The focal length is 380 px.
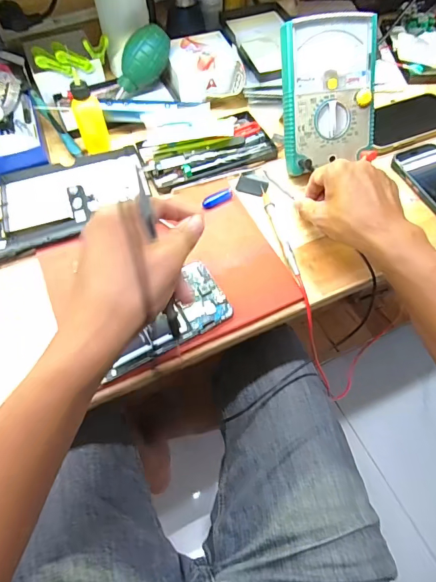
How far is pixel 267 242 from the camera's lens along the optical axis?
0.442 meters

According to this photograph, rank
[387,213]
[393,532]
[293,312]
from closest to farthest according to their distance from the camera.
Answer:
[387,213], [293,312], [393,532]

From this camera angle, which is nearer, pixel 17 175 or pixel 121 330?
pixel 121 330

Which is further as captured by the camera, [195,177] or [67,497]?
[195,177]

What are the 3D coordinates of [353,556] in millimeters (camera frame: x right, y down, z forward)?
(147, 290, 418)

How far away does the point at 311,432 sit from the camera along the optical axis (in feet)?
1.561

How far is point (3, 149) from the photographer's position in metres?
0.485

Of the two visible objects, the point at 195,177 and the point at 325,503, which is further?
the point at 195,177

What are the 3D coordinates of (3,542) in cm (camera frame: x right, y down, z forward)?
(-12.2, 14.3, 21.8)

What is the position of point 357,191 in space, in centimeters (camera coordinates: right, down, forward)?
(13.5, -9.6, 37.1)

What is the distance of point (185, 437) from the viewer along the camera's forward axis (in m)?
0.854

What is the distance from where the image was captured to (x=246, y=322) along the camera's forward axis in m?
0.399

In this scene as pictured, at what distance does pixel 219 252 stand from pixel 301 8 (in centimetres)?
53.0

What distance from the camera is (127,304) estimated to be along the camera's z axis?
0.750ft

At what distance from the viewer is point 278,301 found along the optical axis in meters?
0.408

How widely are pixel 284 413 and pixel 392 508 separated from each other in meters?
0.696

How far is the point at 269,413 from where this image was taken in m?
0.494

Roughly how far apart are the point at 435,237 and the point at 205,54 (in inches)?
16.79

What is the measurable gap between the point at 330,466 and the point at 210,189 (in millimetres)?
371

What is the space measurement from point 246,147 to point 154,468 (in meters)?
0.669

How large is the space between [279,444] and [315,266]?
225 mm

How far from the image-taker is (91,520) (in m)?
0.407

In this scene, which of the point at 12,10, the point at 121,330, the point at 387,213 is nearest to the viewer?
the point at 121,330
